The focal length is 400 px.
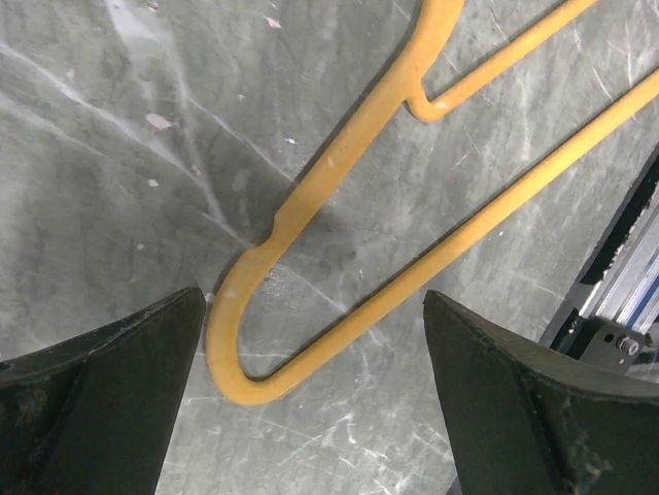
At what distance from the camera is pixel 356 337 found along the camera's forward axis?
7.72 inches

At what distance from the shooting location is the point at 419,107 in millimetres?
160

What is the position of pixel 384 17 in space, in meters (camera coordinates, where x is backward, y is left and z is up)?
(-0.143, -0.020, 0.083)

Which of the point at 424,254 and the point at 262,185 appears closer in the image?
the point at 262,185

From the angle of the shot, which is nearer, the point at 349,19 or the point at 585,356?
the point at 349,19

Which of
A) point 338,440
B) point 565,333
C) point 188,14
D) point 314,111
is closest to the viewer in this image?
point 188,14

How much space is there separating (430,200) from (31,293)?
0.157 metres

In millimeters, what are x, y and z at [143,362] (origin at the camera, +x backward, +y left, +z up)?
(-103, 48, -29)

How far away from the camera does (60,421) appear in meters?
0.071

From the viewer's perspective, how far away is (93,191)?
12.8cm

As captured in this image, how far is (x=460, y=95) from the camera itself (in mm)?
166

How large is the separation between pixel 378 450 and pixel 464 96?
0.197m

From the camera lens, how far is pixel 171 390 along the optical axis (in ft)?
0.400

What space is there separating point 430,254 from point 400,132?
6.1 centimetres

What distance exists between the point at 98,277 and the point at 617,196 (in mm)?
271

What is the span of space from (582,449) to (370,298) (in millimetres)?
130

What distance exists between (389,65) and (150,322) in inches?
4.77

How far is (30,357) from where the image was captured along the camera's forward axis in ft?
0.266

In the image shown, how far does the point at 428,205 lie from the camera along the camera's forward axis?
183mm

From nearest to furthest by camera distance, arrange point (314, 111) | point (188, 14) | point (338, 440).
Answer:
1. point (188, 14)
2. point (314, 111)
3. point (338, 440)

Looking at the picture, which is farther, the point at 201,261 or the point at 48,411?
the point at 201,261

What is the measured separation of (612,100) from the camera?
0.204m

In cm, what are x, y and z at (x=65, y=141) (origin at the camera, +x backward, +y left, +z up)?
(-12.0, 7.9, 3.3)
